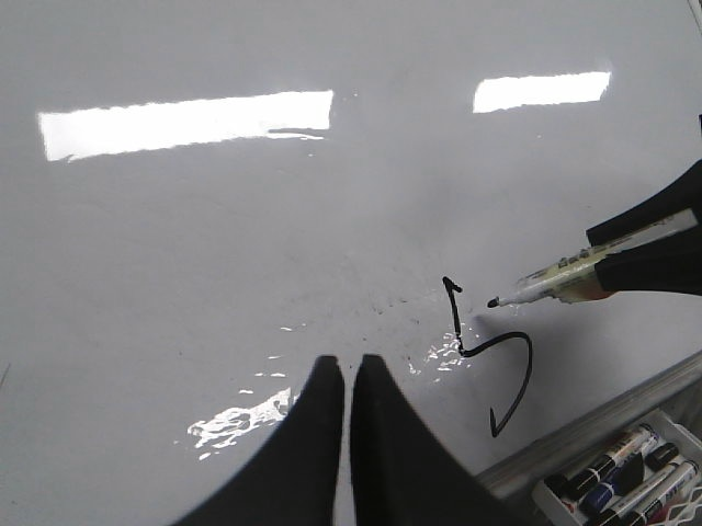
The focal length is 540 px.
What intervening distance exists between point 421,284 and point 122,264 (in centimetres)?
17.3

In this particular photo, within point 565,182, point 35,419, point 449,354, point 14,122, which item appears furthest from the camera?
point 565,182

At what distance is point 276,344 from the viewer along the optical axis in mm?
282

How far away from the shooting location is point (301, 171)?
0.315 m

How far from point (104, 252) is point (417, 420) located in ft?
0.693

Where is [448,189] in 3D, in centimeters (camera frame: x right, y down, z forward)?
(6.5, -3.5, 36.7)

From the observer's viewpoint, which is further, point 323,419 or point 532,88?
point 532,88

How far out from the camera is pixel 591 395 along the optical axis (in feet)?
1.263

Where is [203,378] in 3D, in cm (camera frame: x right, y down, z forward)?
(-7.1, 6.6, 26.0)

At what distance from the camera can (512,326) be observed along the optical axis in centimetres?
36.5

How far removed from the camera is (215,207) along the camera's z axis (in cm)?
28.4

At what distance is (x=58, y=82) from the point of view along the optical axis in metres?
0.262

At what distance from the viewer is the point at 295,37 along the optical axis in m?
0.335

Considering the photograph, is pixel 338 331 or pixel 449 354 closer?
pixel 338 331

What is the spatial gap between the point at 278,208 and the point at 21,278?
0.126 meters

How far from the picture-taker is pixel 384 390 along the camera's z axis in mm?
95

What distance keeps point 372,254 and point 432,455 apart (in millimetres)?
250

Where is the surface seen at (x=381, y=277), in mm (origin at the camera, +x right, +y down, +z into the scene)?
(18, 22, 323)

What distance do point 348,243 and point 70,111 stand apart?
15.8 centimetres

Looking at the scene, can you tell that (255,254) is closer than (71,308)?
No

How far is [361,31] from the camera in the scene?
0.361 metres

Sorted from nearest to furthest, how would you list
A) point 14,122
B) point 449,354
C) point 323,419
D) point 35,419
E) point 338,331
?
point 323,419 → point 35,419 → point 14,122 → point 338,331 → point 449,354

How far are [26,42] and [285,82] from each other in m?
0.132
